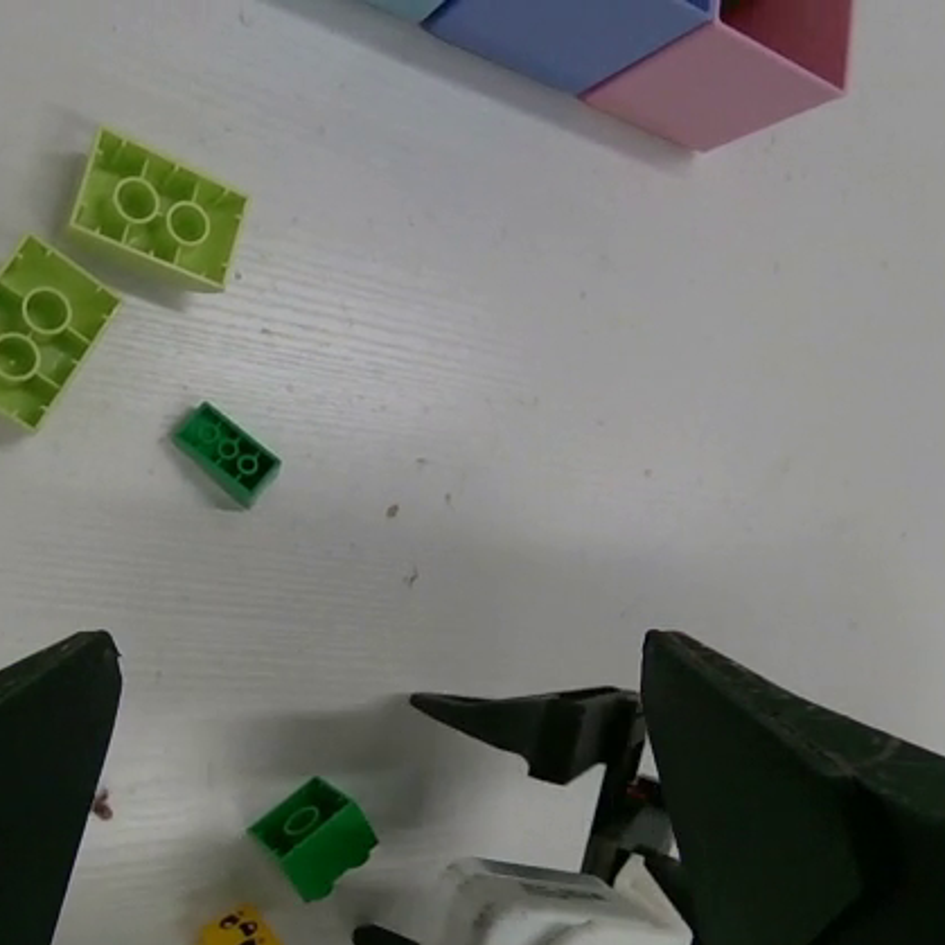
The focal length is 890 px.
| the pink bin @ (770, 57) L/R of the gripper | right |
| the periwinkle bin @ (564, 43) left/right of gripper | right |
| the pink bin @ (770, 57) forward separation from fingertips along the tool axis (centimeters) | 25.3 |
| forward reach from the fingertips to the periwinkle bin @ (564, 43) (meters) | 0.265 |
